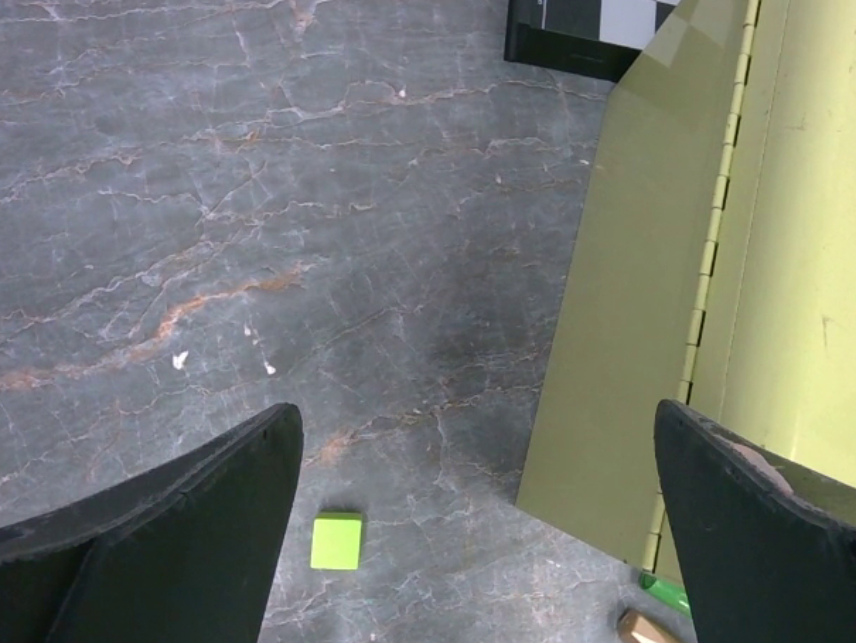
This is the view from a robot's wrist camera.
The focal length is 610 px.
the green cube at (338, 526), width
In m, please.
0.024 m
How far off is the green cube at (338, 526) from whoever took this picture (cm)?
31.4 cm
